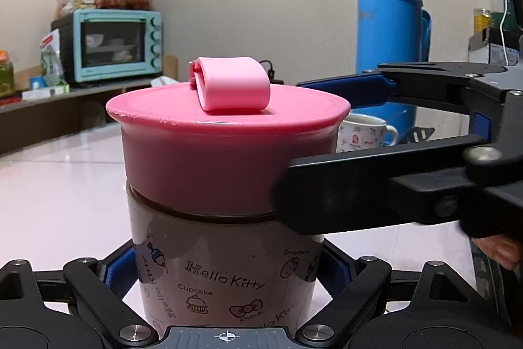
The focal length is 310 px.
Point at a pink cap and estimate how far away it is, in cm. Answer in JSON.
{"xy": [189, 158], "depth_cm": 7.8}
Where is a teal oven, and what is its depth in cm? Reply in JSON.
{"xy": [104, 44], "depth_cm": 109.3}
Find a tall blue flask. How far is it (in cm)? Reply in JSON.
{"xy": [394, 26], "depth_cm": 40.1}
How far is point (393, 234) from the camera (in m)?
0.261
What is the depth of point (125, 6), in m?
1.112
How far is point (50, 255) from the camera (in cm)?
22.6
